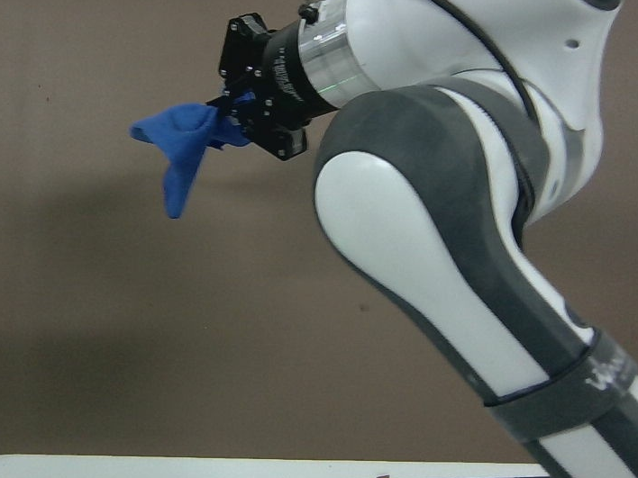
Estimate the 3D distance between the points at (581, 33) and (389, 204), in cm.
13.1
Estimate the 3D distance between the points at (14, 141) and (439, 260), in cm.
71.3
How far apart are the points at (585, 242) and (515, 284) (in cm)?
67.1
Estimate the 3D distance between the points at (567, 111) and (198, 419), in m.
0.660
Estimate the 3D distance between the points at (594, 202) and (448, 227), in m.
0.695
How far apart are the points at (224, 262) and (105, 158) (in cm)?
21.9
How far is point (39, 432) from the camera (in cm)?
81.6
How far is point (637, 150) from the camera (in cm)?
85.2
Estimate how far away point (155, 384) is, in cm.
82.6
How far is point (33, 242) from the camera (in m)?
0.844
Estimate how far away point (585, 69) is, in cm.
31.4
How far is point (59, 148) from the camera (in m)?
0.851
